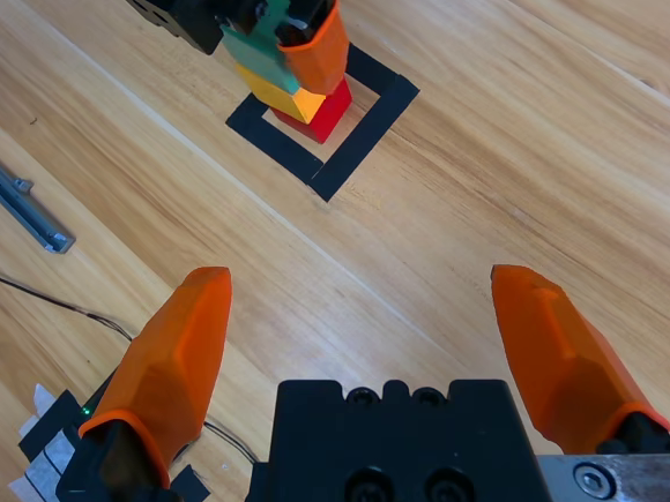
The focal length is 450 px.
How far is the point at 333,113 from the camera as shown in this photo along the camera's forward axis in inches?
11.92

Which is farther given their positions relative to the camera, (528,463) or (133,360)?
(133,360)

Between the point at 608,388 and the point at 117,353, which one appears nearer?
the point at 608,388

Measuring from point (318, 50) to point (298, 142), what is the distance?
0.144 m

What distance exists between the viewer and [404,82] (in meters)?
0.320

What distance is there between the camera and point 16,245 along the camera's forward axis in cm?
36.0

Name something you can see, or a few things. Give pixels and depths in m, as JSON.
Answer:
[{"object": "metal rail", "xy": [15, 207], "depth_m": 0.348}, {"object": "black tape square", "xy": [362, 137], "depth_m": 0.320}]

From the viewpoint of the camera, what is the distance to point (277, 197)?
325 mm

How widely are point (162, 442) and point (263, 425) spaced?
0.224 metres

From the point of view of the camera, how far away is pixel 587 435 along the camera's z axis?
96 mm

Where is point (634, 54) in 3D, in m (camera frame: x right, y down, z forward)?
(0.198, -0.130, 0.293)

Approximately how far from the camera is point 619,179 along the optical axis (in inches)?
11.20

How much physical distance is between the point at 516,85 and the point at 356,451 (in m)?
0.300

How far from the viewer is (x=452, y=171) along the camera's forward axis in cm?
30.5

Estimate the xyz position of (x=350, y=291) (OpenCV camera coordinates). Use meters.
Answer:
(0.011, 0.027, 0.307)

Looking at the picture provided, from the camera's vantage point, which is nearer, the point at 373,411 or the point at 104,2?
the point at 373,411

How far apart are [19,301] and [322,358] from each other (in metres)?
0.244

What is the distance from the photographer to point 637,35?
29.4 cm
